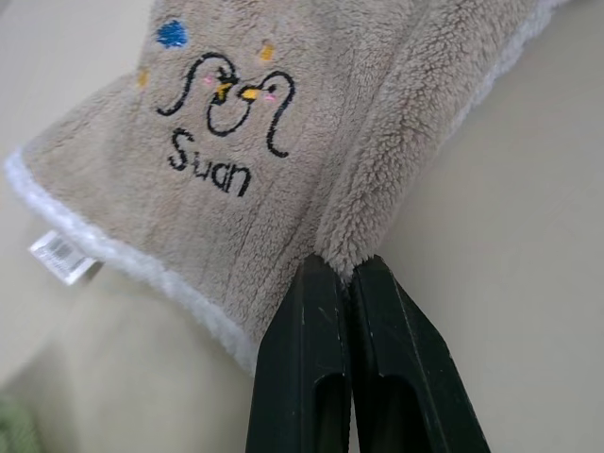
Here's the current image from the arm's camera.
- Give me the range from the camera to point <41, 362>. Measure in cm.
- About 16.1 cm.
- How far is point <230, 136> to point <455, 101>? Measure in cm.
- About 6.5 cm.
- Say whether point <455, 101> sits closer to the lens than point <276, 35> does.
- Yes.
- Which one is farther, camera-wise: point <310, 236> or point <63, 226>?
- Point <63, 226>.
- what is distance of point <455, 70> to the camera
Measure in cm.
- About 8.6 cm.
